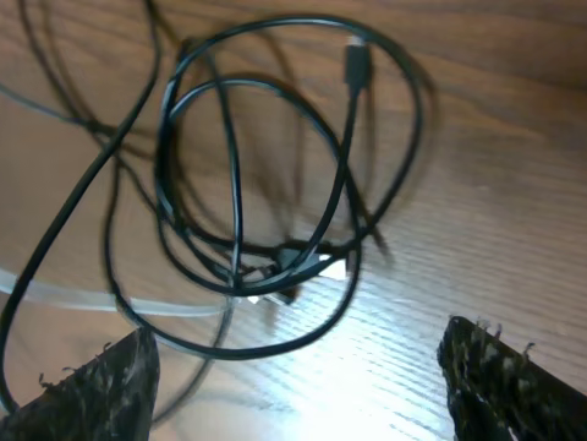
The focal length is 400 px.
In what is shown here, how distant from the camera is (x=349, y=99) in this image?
212 mm

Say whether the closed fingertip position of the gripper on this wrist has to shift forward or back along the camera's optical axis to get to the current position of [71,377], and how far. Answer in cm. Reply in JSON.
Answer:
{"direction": "back", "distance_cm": 2.1}

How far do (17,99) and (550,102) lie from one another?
0.382m

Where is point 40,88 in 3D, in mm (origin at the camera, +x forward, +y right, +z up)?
(316, -204, 106)

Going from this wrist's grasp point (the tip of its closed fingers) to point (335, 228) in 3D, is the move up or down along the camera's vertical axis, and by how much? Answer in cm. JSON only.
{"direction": "up", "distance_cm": 3.0}

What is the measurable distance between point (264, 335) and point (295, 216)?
75mm

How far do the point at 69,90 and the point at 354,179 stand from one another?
0.778 feet

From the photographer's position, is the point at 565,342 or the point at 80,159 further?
the point at 80,159

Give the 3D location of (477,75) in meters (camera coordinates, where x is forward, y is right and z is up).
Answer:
(0.186, 0.086, 0.068)

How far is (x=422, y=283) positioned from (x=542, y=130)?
89 millimetres

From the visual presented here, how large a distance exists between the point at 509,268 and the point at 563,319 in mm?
30

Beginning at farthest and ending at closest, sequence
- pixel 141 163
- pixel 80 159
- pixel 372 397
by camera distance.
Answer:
pixel 80 159 > pixel 141 163 > pixel 372 397

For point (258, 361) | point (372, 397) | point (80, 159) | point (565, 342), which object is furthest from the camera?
point (80, 159)

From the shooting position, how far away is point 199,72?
0.250m

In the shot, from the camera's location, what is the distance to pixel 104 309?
29.9cm

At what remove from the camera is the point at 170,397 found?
276 millimetres

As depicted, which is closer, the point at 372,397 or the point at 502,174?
the point at 502,174

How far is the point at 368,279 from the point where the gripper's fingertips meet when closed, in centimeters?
12.5

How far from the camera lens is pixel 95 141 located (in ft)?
0.961

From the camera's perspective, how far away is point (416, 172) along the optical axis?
0.655 feet

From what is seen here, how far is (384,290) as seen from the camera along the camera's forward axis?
210 millimetres

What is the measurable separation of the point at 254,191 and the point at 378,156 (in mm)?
76

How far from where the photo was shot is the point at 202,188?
0.835 ft

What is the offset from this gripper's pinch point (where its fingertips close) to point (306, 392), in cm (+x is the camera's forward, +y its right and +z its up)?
(13.7, 0.9, -6.6)

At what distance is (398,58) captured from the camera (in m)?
0.200

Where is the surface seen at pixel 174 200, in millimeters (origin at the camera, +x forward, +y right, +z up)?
(265, -80, 14)

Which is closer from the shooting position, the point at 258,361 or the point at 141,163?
the point at 258,361
